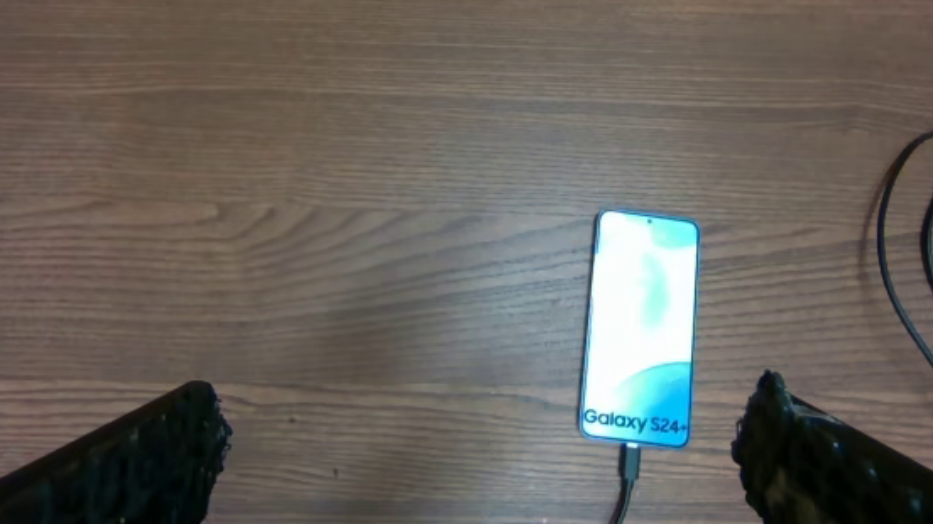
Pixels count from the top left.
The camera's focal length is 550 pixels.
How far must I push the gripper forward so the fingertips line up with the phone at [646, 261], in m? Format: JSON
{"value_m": 0.270}
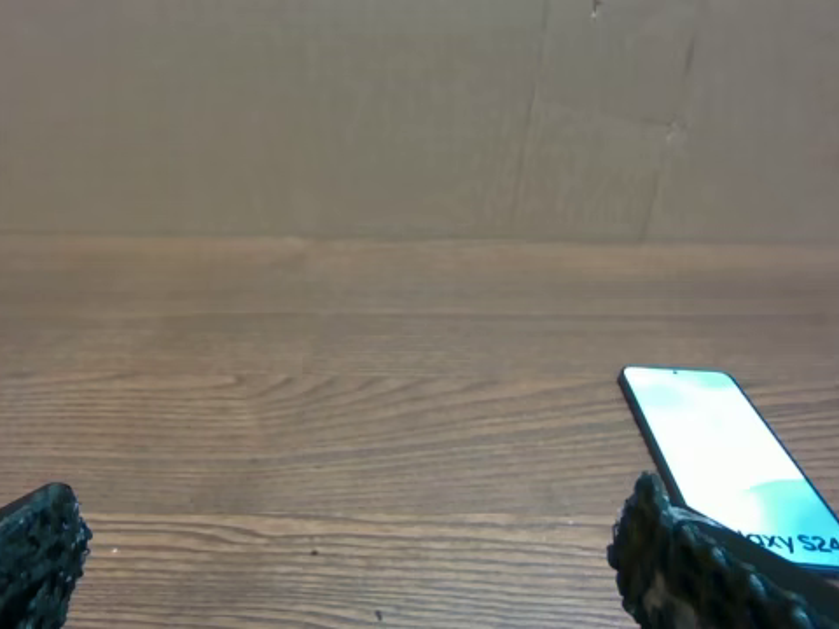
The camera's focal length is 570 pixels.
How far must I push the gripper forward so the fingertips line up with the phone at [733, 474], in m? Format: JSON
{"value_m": 0.174}
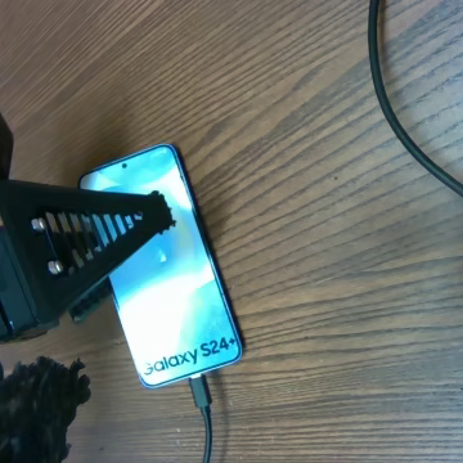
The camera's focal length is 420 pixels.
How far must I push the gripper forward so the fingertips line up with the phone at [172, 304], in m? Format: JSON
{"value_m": 0.170}
